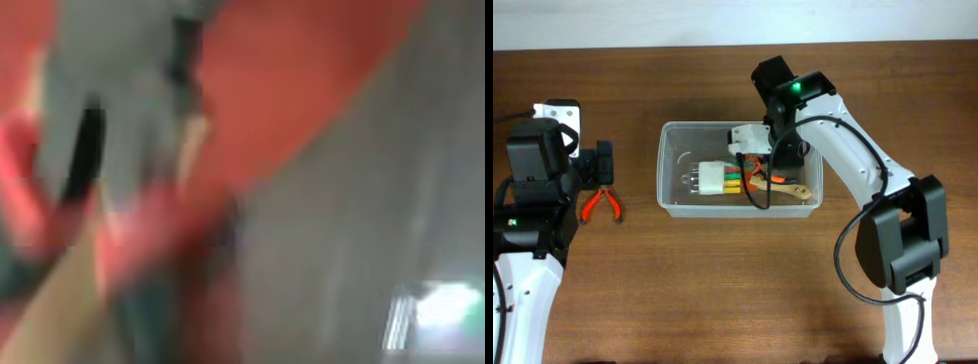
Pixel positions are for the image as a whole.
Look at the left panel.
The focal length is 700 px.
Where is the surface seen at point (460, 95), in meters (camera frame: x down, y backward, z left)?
(-0.021, -0.172, -0.052)

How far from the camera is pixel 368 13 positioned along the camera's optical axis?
0.160 metres

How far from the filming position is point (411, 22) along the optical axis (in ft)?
0.537

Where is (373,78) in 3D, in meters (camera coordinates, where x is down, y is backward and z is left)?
(-0.024, -0.166, -0.030)

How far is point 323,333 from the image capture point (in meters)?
0.185

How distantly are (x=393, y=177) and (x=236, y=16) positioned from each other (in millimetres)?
58

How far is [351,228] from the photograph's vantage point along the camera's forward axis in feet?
0.582

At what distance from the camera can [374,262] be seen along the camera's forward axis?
0.181 metres

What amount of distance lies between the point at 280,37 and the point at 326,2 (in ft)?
0.041

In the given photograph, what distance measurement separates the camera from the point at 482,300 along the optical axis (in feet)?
0.622

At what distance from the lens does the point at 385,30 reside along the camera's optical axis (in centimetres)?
16.3

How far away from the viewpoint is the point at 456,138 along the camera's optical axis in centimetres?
17.5
